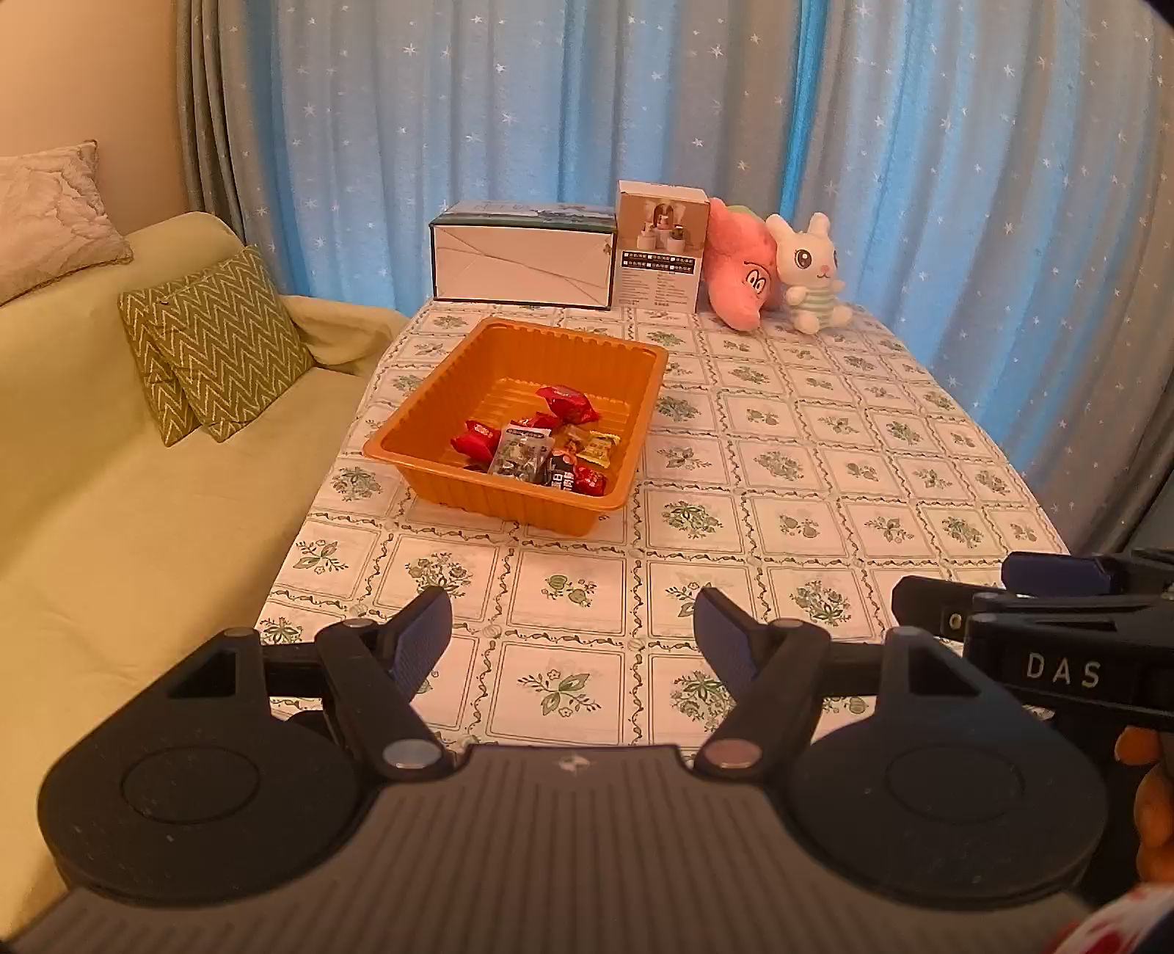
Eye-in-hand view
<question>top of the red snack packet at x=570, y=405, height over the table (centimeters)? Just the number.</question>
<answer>4.1</answer>
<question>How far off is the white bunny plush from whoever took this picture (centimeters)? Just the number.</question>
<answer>73.0</answer>
